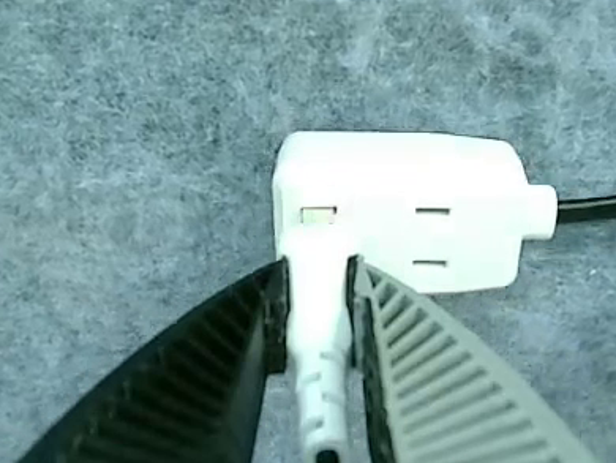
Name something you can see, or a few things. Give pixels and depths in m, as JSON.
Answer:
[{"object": "grey carpeted tabletop", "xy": [60, 45], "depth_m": 0.147}, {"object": "white plastic outlet block", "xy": [422, 195], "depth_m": 0.141}, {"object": "white plug", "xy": [315, 367], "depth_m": 0.122}]

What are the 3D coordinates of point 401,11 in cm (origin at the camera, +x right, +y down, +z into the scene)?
(1.9, -4.5, 14.5)

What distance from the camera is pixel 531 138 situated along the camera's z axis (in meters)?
0.155

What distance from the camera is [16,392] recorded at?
0.586ft

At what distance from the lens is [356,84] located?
0.151 meters

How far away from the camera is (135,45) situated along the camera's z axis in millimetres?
147

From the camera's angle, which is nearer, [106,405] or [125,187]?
[106,405]

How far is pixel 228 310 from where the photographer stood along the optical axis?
0.390ft

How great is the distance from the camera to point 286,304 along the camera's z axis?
127 mm

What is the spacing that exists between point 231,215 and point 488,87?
6.4cm

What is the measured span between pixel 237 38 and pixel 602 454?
0.459ft

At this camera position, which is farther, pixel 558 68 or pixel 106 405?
pixel 558 68

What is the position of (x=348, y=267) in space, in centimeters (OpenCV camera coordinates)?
(0.8, 0.7, 13.6)

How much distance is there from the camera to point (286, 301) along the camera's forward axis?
5.00 inches

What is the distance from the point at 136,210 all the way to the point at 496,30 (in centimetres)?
8.8

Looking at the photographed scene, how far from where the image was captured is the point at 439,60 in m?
0.149

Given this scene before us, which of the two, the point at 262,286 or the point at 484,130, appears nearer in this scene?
the point at 262,286

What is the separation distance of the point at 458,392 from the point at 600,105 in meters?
0.086
